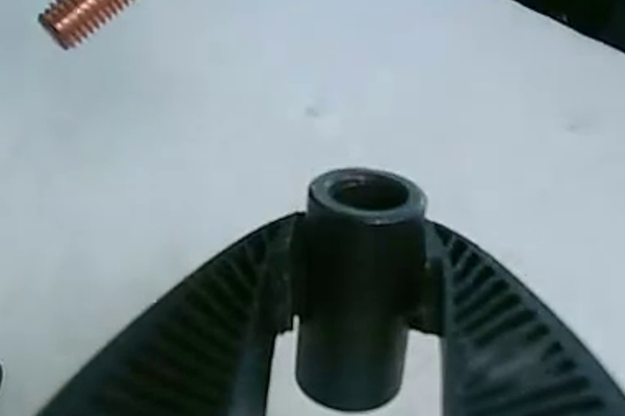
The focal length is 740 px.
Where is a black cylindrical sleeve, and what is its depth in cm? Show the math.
Location: (362, 300)
Edge pixels: (355, 410), (362, 170)
Span in pixels = √((362 - 355)² + (410 - 170)²) = 240 px
Physical span ≈ 4.2 cm
Depth = focal length · physical span / span in pixels = 740 · 4.2 / 240 = 12.9 cm
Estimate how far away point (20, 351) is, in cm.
22.3
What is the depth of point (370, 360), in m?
0.13
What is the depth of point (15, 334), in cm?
22.7
